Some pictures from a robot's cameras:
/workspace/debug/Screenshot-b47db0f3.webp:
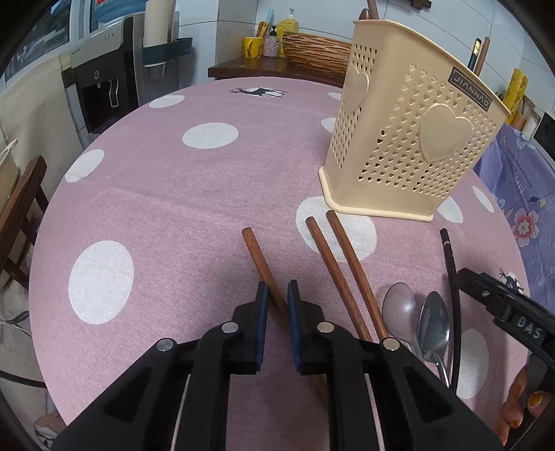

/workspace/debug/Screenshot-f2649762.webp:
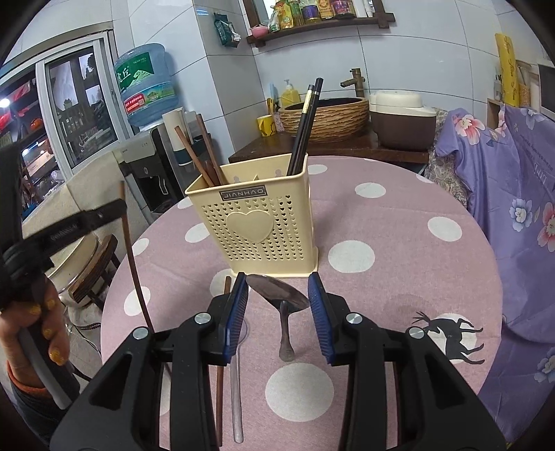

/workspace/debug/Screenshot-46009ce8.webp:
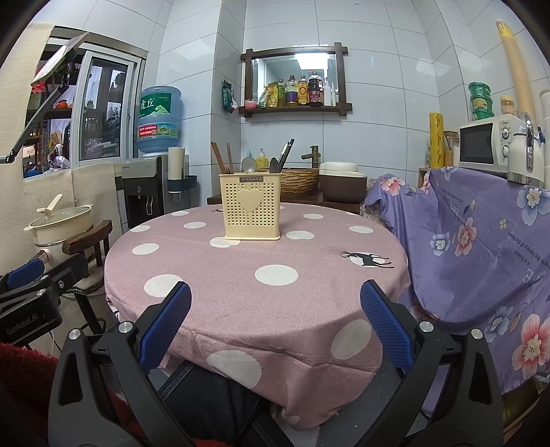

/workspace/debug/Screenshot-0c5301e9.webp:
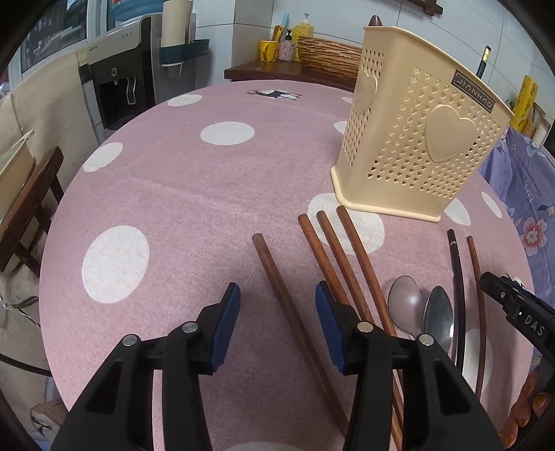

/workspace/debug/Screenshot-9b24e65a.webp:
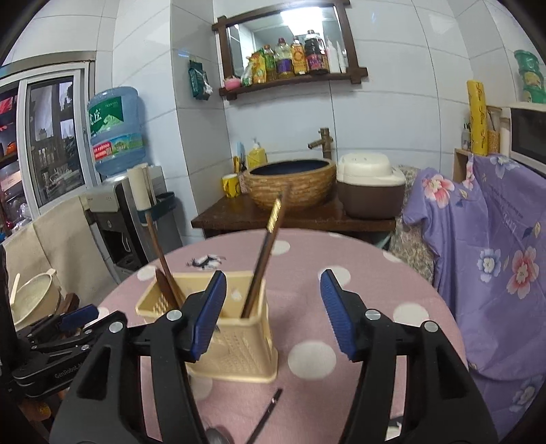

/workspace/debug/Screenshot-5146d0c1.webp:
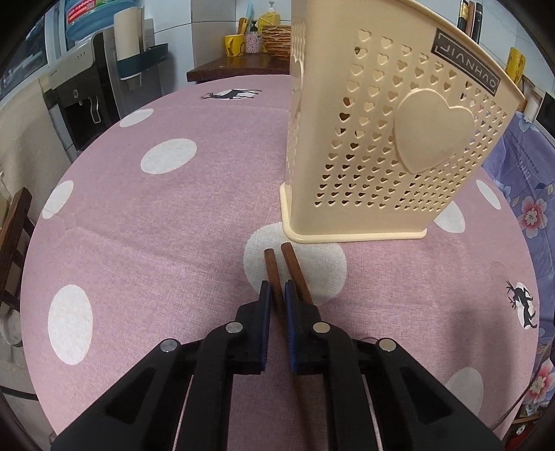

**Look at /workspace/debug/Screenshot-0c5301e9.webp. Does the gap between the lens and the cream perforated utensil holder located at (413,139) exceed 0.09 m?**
Yes.

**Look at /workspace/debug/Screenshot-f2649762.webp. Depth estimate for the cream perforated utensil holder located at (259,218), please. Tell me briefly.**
Somewhere near 0.239 m.

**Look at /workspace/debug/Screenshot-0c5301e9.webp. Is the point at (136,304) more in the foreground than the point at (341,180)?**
Yes.

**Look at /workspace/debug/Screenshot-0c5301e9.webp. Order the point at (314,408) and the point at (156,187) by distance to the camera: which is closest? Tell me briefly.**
It's the point at (314,408).

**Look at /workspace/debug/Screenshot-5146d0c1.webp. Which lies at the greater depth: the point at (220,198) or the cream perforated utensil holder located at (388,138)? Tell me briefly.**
The farther one is the point at (220,198).

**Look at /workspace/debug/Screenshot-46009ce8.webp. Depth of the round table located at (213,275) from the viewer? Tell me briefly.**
Approximately 0.337 m.

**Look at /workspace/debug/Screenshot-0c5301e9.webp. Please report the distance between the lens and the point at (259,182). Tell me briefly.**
It's 0.191 m away.

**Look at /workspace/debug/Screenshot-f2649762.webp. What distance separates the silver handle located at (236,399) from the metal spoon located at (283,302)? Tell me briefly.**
It comes to 0.154 m.

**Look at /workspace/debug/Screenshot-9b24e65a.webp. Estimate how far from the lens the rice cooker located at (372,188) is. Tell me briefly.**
About 0.554 m from the camera.

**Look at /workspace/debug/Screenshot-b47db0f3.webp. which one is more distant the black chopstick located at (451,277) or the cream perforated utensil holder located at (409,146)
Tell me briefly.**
Probably the black chopstick.

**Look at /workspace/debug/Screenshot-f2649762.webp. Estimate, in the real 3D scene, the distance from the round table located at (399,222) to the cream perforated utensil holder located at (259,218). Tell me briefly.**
They're about 0.252 m apart.

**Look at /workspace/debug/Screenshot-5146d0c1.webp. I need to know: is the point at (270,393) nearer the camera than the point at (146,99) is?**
Yes.

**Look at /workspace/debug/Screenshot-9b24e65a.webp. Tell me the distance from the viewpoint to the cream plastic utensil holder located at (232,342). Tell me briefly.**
The cream plastic utensil holder located at (232,342) sits about 0.181 m away.

